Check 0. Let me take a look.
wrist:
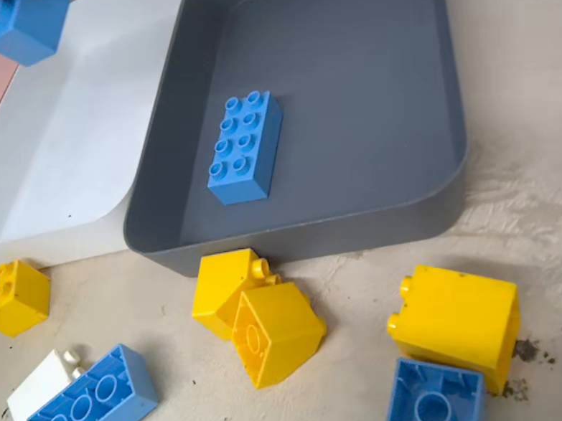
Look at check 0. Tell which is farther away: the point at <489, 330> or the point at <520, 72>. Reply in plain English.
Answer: That's the point at <520, 72>.
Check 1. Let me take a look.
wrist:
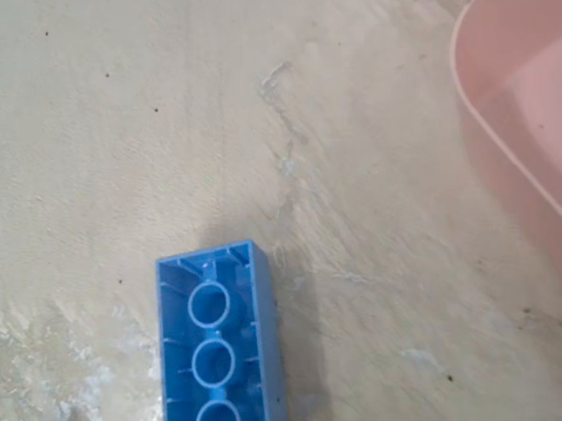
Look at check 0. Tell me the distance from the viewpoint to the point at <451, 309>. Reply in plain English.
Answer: Maybe 18.0 centimetres.
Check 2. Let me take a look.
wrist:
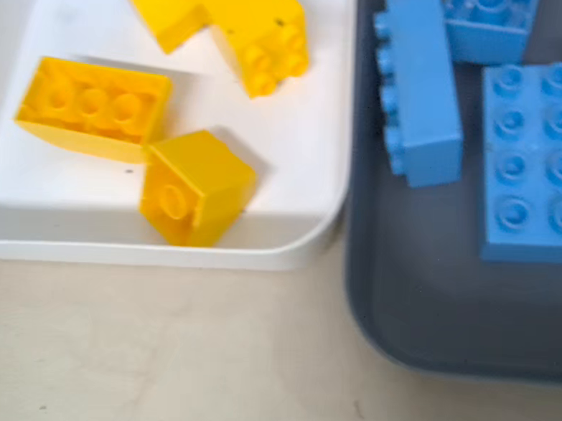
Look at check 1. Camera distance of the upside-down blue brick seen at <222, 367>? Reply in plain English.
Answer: Roughly 14.4 centimetres from the viewpoint.
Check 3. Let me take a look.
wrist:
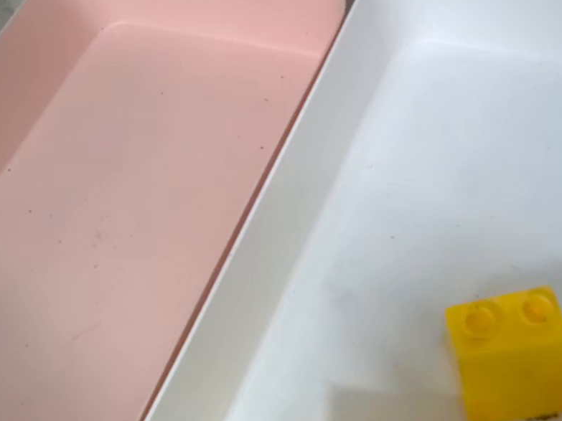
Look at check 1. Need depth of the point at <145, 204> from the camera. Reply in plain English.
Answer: Looks like 18.4 centimetres.
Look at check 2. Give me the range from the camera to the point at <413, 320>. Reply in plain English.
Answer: Close to 17.2 centimetres.
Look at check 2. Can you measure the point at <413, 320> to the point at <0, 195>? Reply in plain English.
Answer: It comes to 19.2 centimetres.
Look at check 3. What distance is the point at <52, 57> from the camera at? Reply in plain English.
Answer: Around 29.4 centimetres.
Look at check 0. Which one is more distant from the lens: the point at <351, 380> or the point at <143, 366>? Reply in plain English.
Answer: Probably the point at <143, 366>.
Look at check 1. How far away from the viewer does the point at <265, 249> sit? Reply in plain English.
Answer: The point at <265, 249> sits about 16.7 centimetres away.
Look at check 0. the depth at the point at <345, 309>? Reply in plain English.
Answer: Depth: 23.3 centimetres.
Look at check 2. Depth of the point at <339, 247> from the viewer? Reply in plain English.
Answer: 18.9 centimetres.
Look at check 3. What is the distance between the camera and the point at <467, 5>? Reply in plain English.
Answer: Around 21.7 centimetres.
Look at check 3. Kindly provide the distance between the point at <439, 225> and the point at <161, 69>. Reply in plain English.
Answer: That's roughly 17.8 centimetres.
